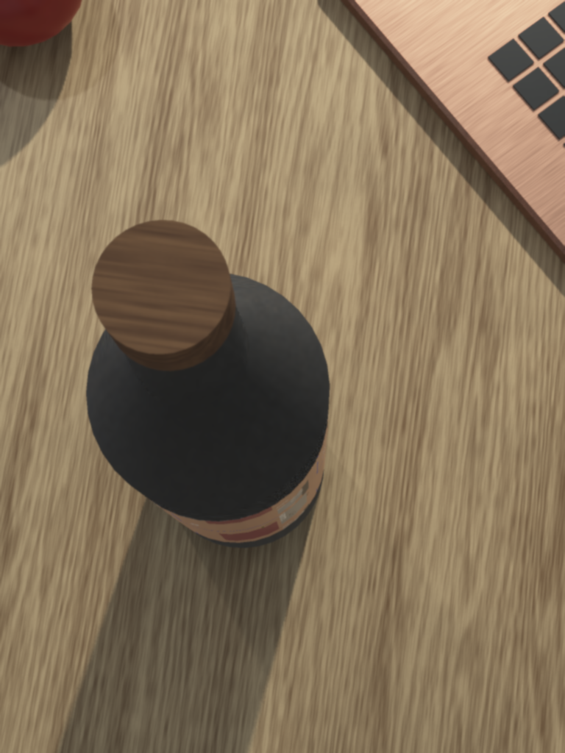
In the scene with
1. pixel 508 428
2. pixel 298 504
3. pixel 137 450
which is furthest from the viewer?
pixel 508 428

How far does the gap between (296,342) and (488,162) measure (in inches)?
9.95

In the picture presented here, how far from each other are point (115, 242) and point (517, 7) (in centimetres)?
38.8

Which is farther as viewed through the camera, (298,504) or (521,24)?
(521,24)

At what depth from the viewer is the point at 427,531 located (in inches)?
21.18

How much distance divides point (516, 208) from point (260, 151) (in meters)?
0.128

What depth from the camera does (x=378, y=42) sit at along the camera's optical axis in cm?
58.3

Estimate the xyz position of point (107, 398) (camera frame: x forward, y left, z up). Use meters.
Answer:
(0.341, 0.051, -0.007)

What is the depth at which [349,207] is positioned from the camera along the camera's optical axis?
571 mm

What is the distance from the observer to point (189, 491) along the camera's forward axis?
1.138 ft

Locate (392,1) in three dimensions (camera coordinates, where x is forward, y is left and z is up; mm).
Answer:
(579, -54, 186)

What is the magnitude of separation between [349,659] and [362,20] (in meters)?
0.310

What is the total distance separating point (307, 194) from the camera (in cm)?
57.2

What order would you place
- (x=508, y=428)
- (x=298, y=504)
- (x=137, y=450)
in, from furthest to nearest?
(x=508, y=428), (x=298, y=504), (x=137, y=450)

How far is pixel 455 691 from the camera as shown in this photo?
52.3 centimetres

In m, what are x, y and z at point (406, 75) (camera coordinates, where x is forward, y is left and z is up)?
(0.579, -0.061, 0.149)

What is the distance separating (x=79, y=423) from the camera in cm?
55.2

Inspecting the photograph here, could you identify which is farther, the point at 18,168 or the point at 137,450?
the point at 18,168

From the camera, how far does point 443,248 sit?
56.5 centimetres

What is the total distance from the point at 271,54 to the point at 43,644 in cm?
30.7

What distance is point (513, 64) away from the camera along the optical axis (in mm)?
570

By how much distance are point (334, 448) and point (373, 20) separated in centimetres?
21.2
